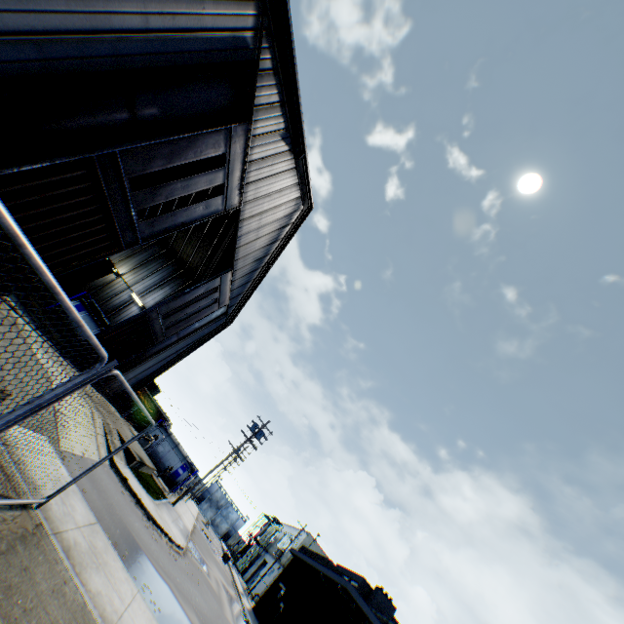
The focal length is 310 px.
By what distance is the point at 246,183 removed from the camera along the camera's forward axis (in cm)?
1587

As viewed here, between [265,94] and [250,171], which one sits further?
[250,171]

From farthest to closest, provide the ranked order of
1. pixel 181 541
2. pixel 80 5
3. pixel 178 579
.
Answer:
1. pixel 181 541
2. pixel 178 579
3. pixel 80 5

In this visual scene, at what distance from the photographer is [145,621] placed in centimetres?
661

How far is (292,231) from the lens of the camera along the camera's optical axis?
23.3 meters

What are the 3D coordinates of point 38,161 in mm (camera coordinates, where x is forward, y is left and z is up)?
(8914, 7814, 4304)

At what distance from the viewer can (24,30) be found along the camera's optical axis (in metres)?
6.95

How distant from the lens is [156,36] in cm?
866

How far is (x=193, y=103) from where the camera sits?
1135 cm

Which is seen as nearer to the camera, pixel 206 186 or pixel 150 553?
pixel 150 553

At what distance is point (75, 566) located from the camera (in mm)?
5414

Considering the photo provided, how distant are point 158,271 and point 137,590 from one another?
26680mm

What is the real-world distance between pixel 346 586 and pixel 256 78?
27354 mm

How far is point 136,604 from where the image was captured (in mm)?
6688

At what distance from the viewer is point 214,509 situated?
71.0m

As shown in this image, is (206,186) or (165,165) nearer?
(165,165)

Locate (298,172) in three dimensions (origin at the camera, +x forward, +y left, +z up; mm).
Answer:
(18234, 769, 8177)

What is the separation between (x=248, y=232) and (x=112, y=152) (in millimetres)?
9713

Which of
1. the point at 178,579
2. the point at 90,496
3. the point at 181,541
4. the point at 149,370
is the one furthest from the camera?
the point at 149,370

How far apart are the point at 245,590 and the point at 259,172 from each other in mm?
46249

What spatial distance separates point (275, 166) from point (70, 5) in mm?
9958

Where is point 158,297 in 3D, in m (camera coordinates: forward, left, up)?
(28.61, 14.08, 1.30)

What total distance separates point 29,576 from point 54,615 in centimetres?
60
